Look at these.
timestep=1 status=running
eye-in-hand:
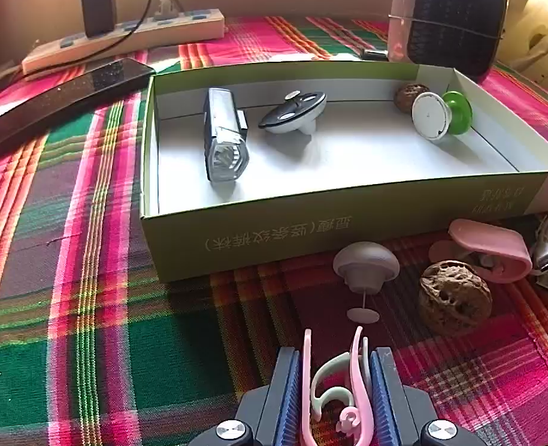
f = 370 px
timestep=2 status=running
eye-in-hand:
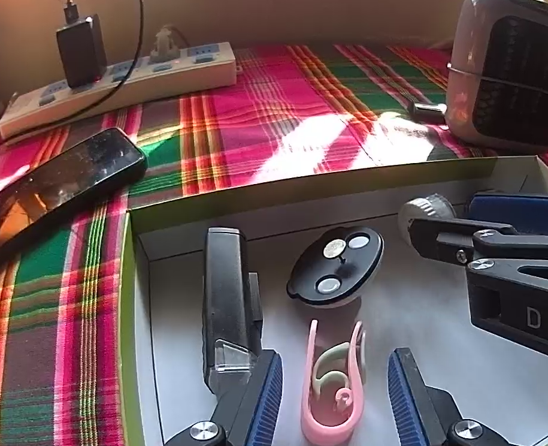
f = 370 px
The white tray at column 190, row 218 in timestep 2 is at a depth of 0.171 metres.
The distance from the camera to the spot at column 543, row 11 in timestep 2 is 0.176 metres.
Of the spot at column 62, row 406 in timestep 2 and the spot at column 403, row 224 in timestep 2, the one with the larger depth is the spot at column 403, row 224 in timestep 2.
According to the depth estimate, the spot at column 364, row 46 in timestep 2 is 0.445 metres from the camera.
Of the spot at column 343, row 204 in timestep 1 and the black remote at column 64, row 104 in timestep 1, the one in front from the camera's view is the spot at column 343, row 204 in timestep 1.
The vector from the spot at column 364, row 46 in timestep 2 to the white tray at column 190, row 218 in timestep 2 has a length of 0.392 metres.
